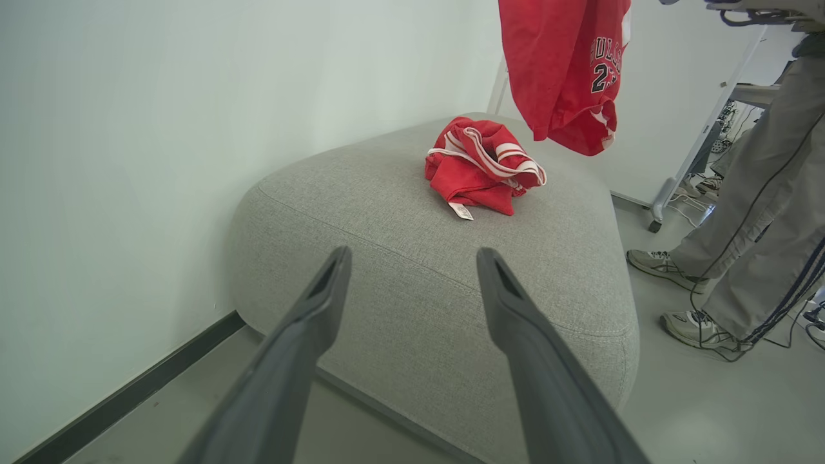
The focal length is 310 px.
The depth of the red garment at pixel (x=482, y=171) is 43cm.
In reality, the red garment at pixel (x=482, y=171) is 12cm wide.
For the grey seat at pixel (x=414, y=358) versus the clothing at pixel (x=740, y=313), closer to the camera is the grey seat.
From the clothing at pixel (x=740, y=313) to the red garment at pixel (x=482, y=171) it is 86cm.
